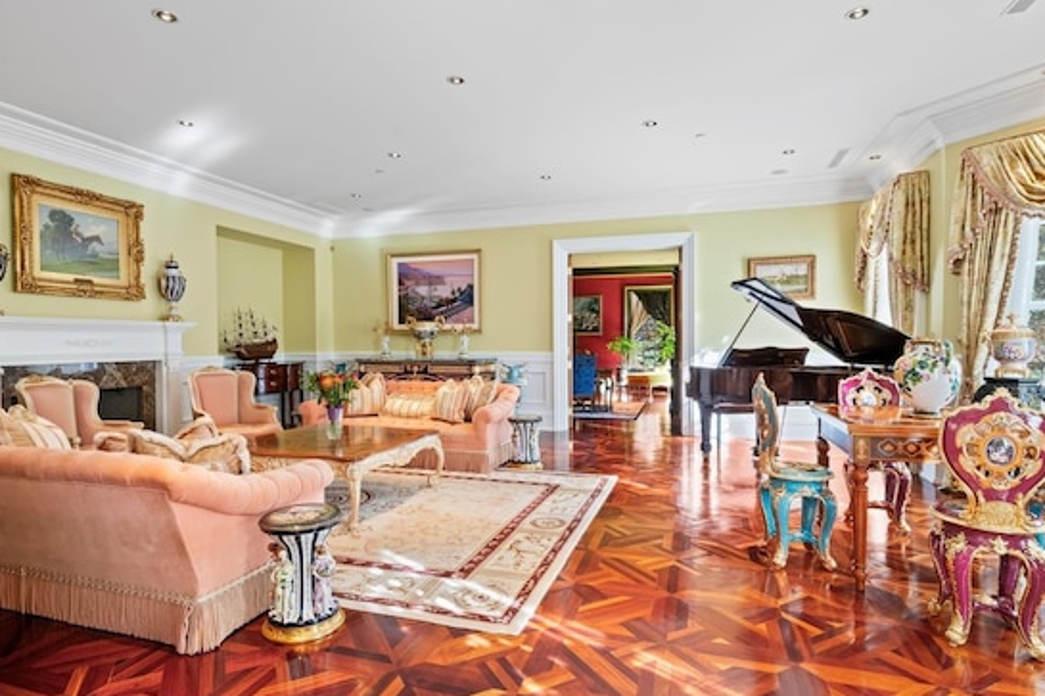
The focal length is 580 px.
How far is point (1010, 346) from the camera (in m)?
2.910
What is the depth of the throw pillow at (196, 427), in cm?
296.5
